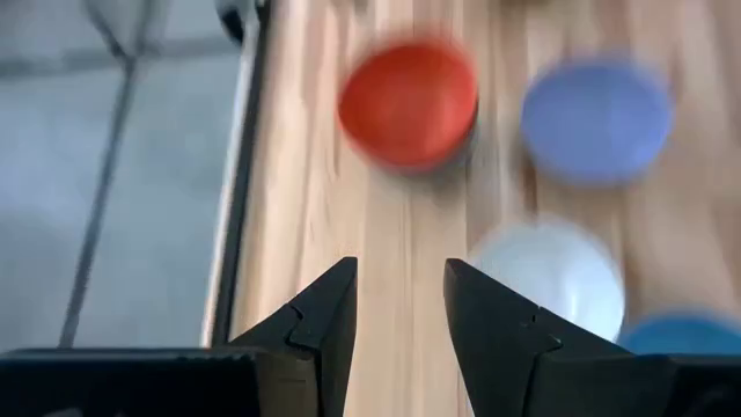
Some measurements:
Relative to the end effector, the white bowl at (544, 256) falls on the right.
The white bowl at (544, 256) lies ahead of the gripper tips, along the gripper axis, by 298 mm.
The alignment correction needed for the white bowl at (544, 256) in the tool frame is 190 mm right and 143 mm down.
